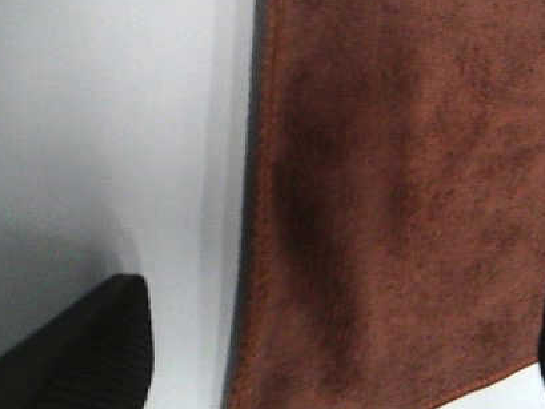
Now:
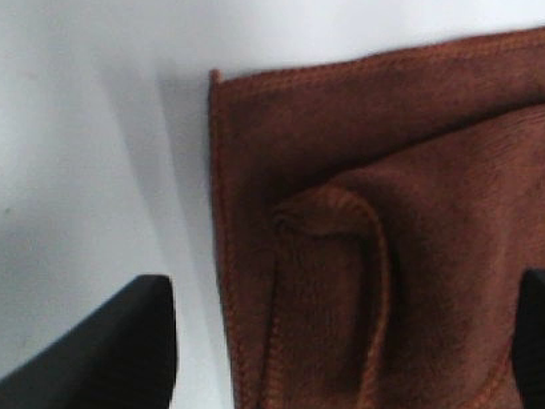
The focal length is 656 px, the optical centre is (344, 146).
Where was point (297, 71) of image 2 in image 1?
out of view
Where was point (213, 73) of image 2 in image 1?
out of view
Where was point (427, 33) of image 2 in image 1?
out of view
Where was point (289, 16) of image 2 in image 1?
out of view
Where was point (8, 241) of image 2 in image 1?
out of view
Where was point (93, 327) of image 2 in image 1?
on the gripper
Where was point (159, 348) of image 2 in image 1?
on the gripper
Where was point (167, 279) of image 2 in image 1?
on the gripper
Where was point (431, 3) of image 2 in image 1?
out of view
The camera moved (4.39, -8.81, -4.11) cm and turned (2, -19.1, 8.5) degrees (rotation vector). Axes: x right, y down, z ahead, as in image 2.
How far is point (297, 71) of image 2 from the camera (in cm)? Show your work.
Same point in image 1: out of view, so can't triangulate
Estimated depth ~ 17.1 cm
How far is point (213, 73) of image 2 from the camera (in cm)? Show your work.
Same point in image 1: out of view, so can't triangulate
Estimated depth ~ 16.3 cm
